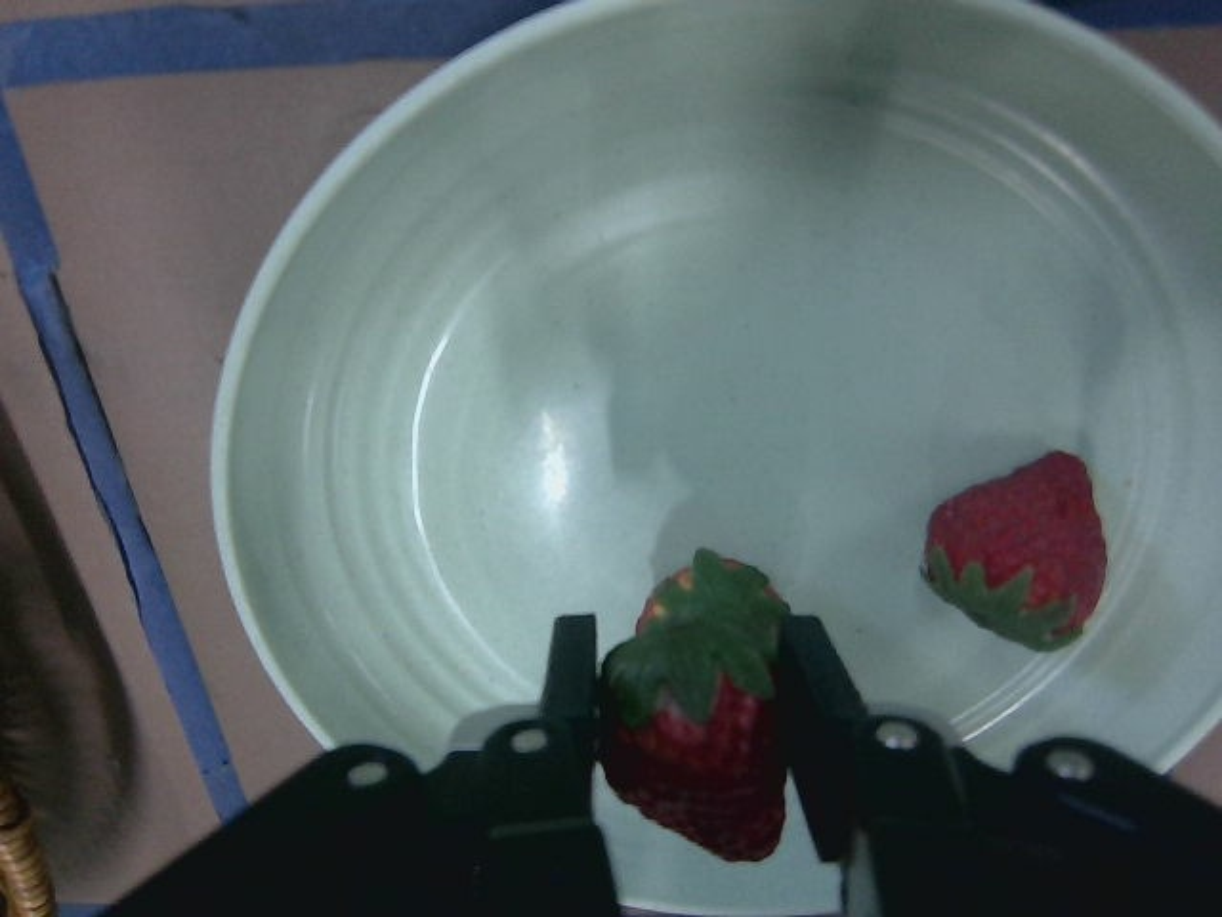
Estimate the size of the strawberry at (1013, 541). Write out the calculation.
True span ≈ 3.1 cm
Edge pixels: (987, 482), (1059, 646)
Apparent span = √((1059 − 987)² + (646 − 482)²) = 179 px
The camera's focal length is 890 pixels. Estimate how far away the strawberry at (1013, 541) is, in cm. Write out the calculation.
Depth = focal length × true span ÷ apparent span = 890 × 3.1 ÷ 179 = 15.4 cm
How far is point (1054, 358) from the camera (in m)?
0.161
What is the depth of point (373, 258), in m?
0.148
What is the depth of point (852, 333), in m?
0.162
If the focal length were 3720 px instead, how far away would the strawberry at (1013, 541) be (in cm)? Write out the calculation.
Depth = focal length × true span ÷ apparent span = 3720 × 3.1 ÷ 179 = 64.4 cm
